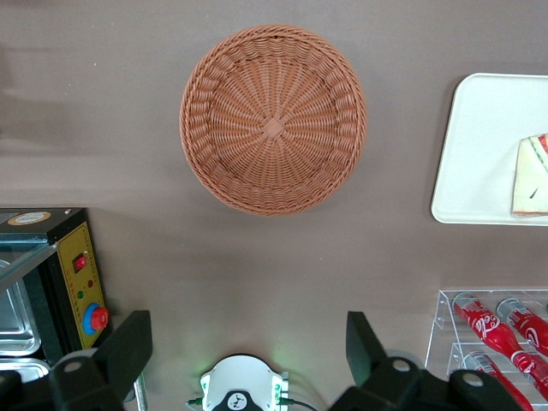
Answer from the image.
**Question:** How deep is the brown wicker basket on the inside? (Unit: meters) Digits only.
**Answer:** 0.04

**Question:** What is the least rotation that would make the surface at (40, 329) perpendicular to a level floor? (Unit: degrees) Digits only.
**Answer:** 68

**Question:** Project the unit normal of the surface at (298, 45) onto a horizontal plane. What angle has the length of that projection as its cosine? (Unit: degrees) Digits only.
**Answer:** 29

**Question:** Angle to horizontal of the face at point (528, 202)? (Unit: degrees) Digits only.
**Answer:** 17

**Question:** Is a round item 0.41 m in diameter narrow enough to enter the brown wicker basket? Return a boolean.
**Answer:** false

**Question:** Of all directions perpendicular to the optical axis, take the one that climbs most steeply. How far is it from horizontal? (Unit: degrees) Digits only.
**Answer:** 19

